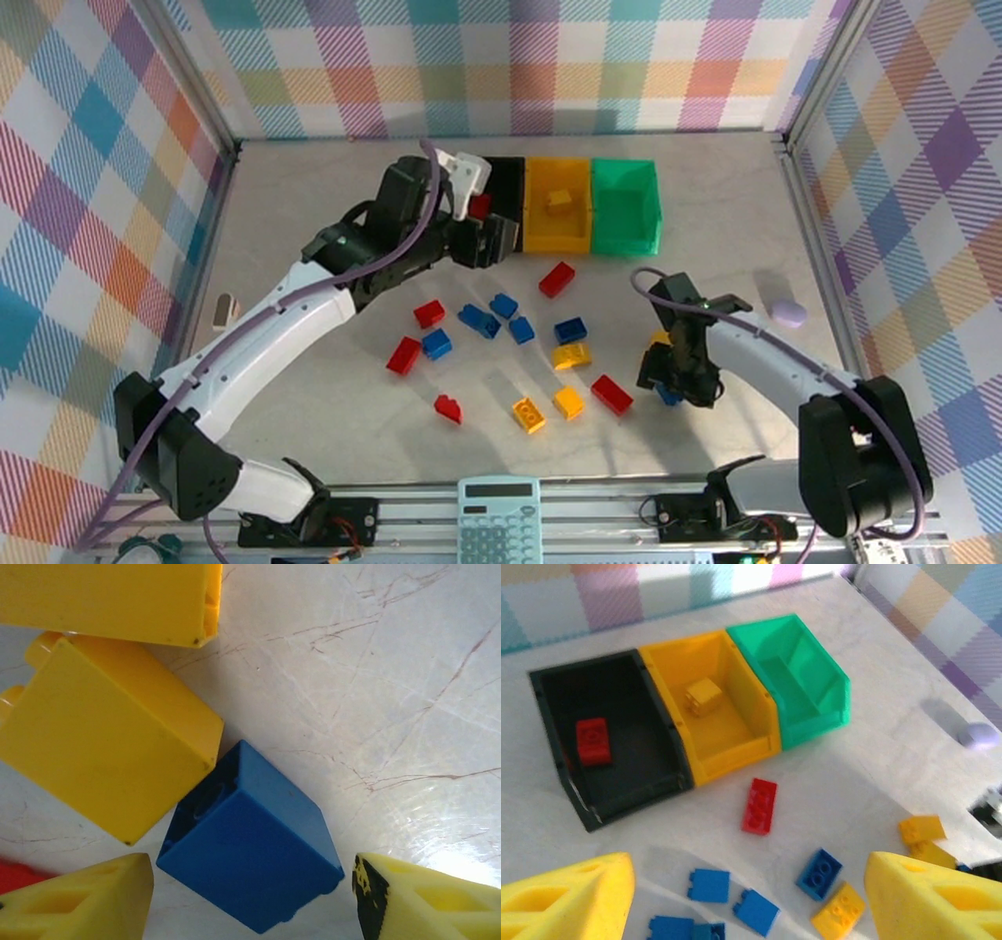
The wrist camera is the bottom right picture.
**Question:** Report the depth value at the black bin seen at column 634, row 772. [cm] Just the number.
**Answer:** 37.8

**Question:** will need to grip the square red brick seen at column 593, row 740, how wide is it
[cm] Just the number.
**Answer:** 3.5

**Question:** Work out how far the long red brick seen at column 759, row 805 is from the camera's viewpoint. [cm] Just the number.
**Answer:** 37.1

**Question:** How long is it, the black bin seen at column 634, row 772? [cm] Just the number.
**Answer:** 18.1

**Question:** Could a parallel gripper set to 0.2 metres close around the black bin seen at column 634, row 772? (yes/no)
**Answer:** Yes.

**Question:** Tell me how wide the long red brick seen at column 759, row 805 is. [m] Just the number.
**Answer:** 0.034

